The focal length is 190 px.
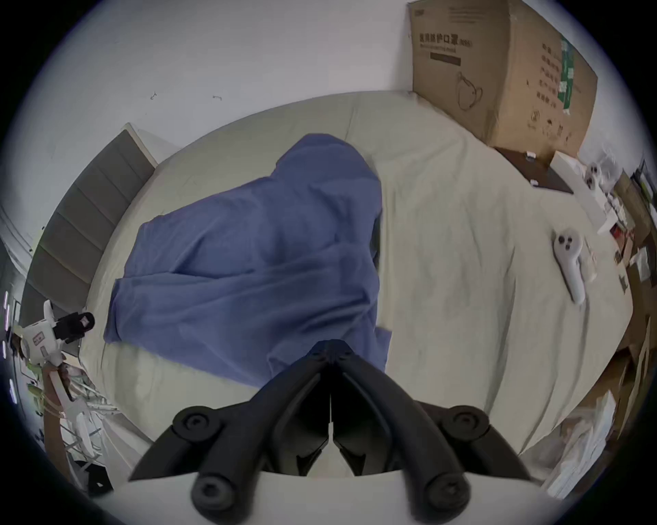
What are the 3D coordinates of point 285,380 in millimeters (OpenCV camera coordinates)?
(-17, 47, 67)

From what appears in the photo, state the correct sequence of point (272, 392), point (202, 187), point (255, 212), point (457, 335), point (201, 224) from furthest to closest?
point (202, 187)
point (201, 224)
point (255, 212)
point (457, 335)
point (272, 392)

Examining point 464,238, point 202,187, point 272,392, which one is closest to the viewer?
point 272,392

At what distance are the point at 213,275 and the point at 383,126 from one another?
1.637 ft

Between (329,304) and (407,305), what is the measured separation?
3.30 inches

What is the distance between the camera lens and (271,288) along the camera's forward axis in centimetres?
20.8

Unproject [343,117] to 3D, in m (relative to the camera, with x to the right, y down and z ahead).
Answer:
(0.045, -0.424, 0.464)

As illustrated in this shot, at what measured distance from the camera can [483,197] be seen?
24.8 cm

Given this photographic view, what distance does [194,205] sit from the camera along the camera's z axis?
0.371 m

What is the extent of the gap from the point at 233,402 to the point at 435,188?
1.342ft

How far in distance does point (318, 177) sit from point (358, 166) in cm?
6.5

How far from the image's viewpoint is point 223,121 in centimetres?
71.2

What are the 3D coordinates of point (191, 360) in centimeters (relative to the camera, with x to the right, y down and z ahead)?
(-17.4, 12.5, 18.7)

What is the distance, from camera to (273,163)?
38.3cm

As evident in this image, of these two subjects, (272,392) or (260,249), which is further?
(260,249)

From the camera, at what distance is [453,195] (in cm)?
25.8

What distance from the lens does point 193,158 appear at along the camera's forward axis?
56.2 cm

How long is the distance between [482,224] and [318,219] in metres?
0.242

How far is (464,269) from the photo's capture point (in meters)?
0.200

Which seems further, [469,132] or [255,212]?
[469,132]

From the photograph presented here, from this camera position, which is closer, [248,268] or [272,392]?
[272,392]

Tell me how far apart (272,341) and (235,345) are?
1.84 inches

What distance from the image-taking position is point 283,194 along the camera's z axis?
0.290 meters
